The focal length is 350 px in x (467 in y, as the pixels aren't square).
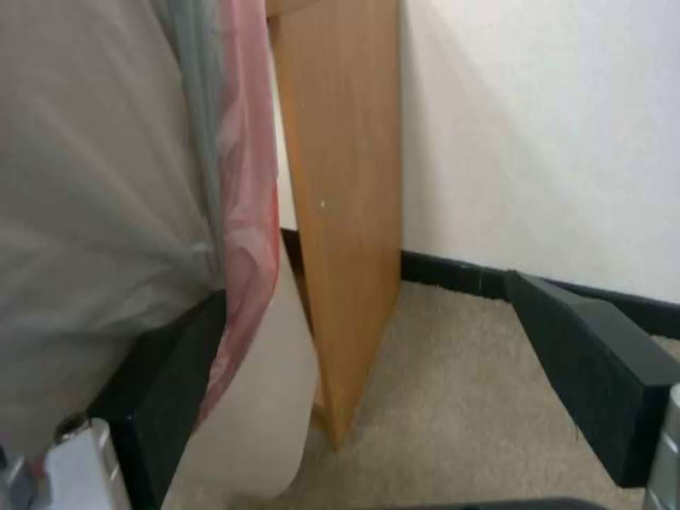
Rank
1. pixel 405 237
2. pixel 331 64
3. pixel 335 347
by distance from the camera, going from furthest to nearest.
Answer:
pixel 405 237 → pixel 335 347 → pixel 331 64

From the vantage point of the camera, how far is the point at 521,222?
1.934 feet

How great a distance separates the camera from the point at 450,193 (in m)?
0.622

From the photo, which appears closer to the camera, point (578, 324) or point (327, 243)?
point (578, 324)

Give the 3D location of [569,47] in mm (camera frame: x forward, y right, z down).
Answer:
(463, 309, -213)

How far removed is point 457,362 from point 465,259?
158mm

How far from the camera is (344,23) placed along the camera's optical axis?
1.210ft

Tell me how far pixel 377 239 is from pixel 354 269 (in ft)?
0.298

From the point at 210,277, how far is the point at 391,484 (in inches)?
17.35

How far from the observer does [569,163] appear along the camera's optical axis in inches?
20.55

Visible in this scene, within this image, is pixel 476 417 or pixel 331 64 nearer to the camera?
pixel 331 64

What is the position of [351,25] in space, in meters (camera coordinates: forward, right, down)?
(0.383, 0.012, -0.193)

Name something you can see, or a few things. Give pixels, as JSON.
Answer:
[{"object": "trash can", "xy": [273, 418]}]

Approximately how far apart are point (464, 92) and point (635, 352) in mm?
525

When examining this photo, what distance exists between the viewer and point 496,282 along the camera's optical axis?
0.652 metres

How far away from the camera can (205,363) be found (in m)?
0.104

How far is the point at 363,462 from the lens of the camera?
0.496m

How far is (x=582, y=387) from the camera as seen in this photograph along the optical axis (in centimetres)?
8.8
